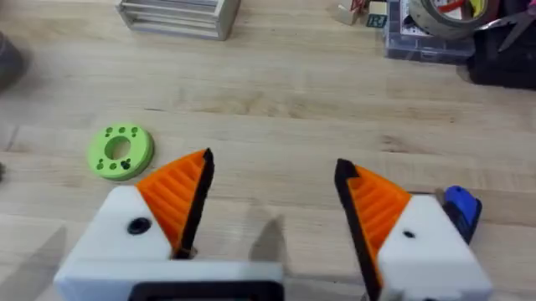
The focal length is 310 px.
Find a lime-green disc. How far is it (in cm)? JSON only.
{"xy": [114, 168], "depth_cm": 43.5}
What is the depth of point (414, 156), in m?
0.43
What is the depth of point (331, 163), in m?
0.44
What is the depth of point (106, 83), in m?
0.51
